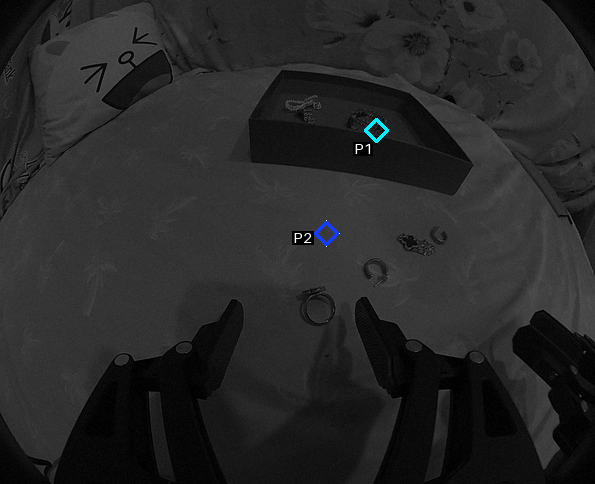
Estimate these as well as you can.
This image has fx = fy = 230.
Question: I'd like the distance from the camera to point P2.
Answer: About 17.2 centimeters.

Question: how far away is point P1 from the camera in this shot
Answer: Its depth is about 29.0 centimeters.

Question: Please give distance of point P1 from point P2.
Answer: Just about 21.5 centimeters.

